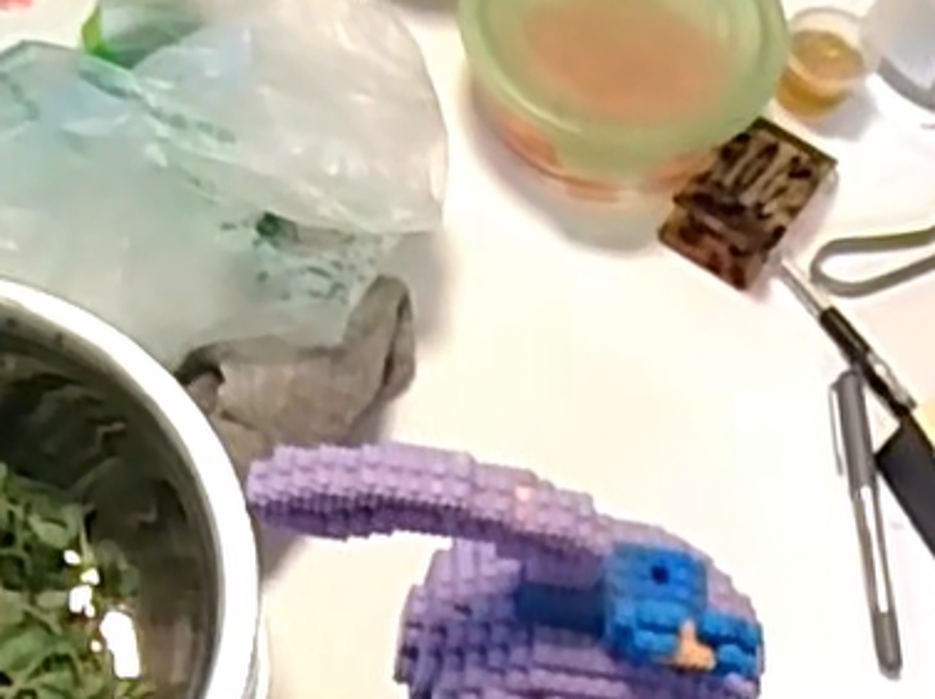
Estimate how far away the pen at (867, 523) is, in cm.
64.5
